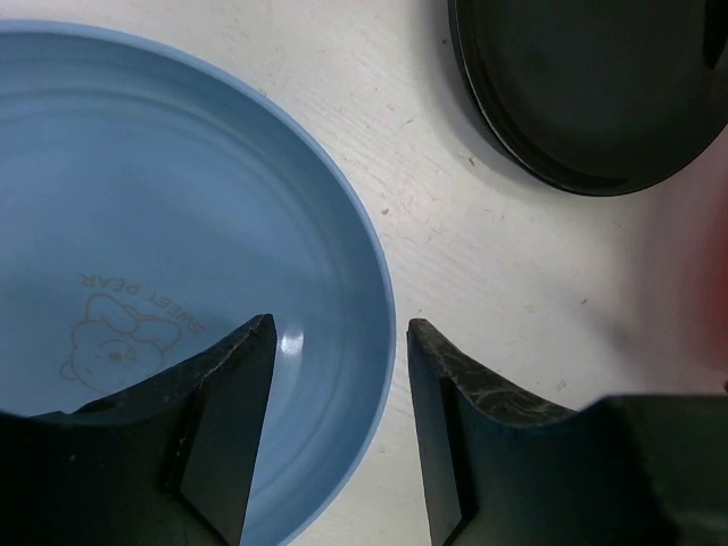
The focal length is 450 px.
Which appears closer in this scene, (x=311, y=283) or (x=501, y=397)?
(x=501, y=397)

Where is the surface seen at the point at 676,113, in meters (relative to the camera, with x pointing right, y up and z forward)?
(0.141, 0.072, 0.194)

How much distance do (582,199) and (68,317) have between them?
0.717 ft

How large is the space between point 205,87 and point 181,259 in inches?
2.38

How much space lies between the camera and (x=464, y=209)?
0.191 m

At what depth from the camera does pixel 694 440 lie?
0.104 ft

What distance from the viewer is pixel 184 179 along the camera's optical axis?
0.513 ft

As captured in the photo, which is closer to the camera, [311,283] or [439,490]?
[439,490]

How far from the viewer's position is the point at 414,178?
182 mm

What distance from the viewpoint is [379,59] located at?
16.7 cm

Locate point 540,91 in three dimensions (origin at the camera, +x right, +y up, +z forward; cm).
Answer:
(7.5, 7.5, 17.9)

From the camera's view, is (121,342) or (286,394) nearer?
(121,342)

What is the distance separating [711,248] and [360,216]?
0.648 feet

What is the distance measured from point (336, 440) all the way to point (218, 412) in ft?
0.360

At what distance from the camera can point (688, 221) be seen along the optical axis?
22.5 cm

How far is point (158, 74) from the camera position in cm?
14.1

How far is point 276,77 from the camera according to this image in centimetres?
16.0

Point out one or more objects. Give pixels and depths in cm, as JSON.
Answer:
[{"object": "light blue plate", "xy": [137, 205], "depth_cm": 15.5}]
